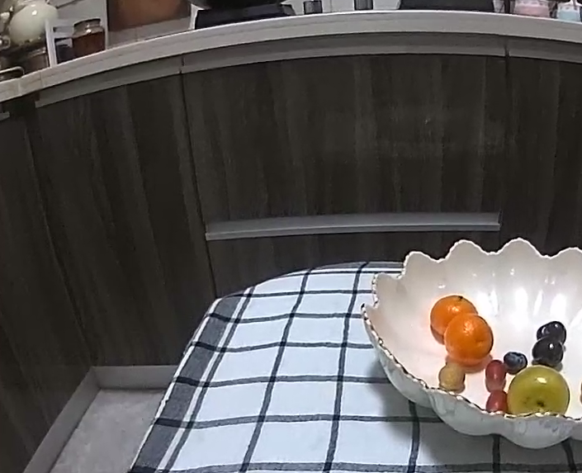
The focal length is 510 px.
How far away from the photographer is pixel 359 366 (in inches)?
17.34

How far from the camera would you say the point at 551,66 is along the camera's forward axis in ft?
2.634

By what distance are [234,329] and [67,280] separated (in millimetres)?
760

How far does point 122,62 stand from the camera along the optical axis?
0.897 m

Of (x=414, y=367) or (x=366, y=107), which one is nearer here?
(x=414, y=367)

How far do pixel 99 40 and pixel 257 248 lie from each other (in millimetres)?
884

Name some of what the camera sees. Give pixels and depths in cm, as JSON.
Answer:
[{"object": "green apple", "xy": [537, 393], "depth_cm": 31.5}]

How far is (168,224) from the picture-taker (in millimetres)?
1032

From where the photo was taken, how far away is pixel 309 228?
99.1cm

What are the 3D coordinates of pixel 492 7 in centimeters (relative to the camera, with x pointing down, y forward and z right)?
(-51.1, 95.2, 39.9)

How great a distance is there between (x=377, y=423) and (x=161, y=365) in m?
0.905

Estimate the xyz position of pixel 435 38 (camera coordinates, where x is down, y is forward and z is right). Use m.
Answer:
(-0.359, 0.826, 0.237)

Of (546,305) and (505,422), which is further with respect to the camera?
(546,305)

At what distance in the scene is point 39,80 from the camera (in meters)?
0.927

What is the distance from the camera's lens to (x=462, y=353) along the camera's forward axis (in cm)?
39.9

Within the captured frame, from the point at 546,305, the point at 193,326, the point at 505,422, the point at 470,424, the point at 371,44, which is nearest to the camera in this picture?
the point at 505,422

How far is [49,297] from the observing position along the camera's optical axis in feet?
3.491

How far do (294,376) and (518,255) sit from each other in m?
0.268
